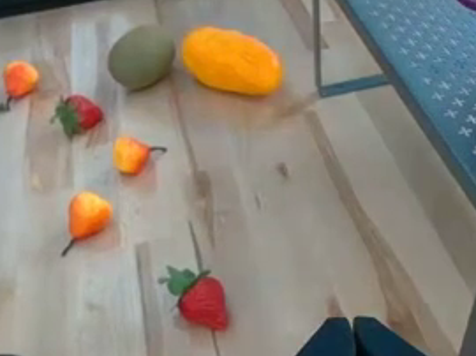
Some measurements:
**Question:** The camera is staying still. Which way should the small round fruit @ (x=140, y=59) move so it's centred from side to side in the photo?
**Answer:** right

**Question:** Is the small round fruit @ (x=140, y=59) too broad to fit between fingers with a 95 mm opening?
**Answer:** nope

